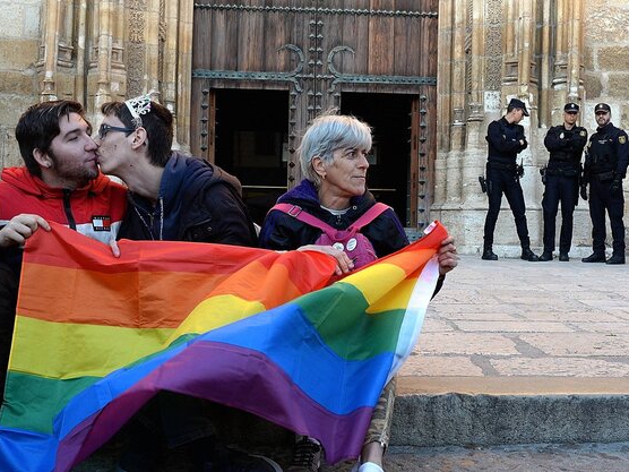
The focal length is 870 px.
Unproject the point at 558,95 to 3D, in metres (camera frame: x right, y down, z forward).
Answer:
(3.10, -1.78, 10.98)

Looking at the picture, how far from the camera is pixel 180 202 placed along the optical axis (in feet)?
9.73

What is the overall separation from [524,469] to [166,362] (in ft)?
4.06

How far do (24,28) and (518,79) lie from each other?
6.10 metres

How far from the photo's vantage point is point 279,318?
233cm

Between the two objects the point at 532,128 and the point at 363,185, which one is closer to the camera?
the point at 363,185

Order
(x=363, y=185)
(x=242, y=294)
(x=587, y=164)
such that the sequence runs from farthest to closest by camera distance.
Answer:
(x=587, y=164) → (x=363, y=185) → (x=242, y=294)

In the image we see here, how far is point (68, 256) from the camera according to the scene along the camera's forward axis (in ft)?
8.82

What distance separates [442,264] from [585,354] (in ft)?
4.30

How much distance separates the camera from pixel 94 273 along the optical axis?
269cm

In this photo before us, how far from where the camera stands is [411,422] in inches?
117

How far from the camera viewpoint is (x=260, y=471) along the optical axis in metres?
2.38

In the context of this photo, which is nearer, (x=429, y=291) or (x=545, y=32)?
(x=429, y=291)

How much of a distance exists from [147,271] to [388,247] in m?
0.84

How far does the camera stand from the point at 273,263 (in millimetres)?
2652

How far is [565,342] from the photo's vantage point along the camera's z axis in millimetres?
4144

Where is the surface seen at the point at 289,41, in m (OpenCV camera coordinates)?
(-0.34, -2.58, 11.64)

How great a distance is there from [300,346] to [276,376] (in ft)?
0.48

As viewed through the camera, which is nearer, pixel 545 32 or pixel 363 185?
pixel 363 185

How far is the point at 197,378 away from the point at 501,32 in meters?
9.90

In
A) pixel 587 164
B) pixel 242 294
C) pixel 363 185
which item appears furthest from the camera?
pixel 587 164

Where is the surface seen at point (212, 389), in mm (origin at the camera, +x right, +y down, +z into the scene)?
(-248, 373, 2136)

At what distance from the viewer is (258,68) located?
11630mm
